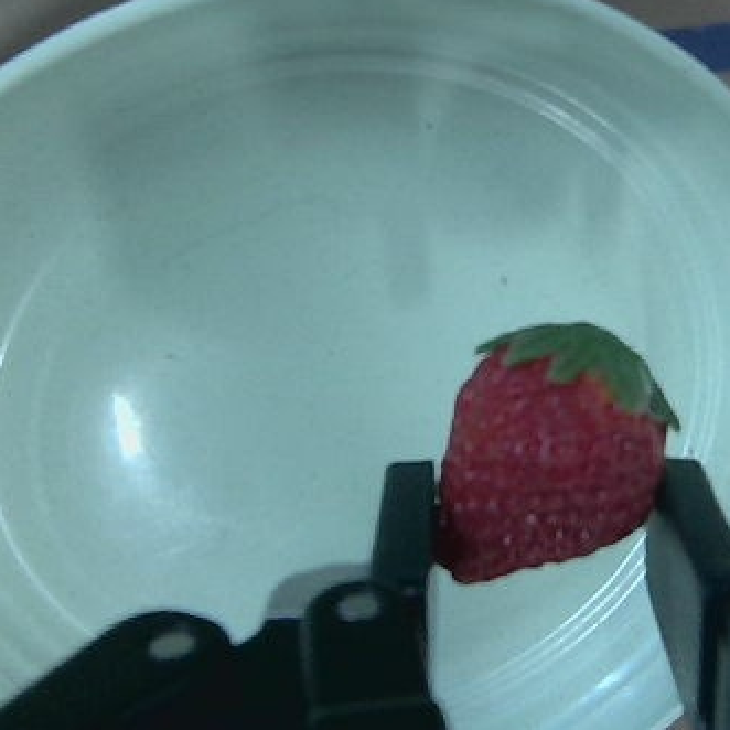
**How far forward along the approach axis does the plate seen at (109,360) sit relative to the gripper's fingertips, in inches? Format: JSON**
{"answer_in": 1.2}

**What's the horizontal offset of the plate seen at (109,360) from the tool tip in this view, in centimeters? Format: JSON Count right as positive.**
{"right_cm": -7.8}

